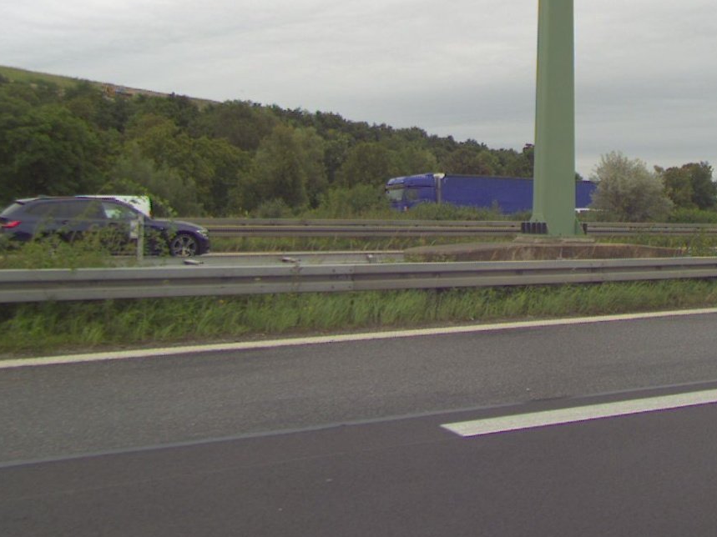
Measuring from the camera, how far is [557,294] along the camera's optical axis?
10.9 m

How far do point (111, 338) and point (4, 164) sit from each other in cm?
5684

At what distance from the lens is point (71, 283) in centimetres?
855

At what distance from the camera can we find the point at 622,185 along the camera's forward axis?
34951 mm

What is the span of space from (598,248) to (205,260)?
18.4 ft

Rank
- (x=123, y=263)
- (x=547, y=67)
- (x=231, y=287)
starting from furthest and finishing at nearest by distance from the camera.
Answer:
(x=547, y=67) → (x=231, y=287) → (x=123, y=263)

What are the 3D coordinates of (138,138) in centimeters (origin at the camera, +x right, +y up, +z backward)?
(-1961, 1144, -7632)

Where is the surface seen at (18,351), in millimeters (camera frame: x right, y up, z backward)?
(-2973, -688, -7760)

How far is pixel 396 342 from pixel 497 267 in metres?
2.98

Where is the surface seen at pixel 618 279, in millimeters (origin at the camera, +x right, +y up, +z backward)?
(3741, -165, -11543)

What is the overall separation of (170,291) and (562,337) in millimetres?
4255

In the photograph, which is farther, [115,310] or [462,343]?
[115,310]

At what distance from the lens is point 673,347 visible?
811 cm

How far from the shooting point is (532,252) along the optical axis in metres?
11.1

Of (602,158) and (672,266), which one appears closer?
(672,266)

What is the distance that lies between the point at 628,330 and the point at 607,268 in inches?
114

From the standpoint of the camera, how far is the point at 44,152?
60.3 metres

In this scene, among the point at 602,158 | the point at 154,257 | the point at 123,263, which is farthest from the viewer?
the point at 602,158

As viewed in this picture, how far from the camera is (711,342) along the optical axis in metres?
8.32

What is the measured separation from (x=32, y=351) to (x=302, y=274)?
9.86 ft

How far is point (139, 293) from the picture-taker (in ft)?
30.0

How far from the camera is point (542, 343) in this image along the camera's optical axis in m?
8.21

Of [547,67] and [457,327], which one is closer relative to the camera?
[457,327]
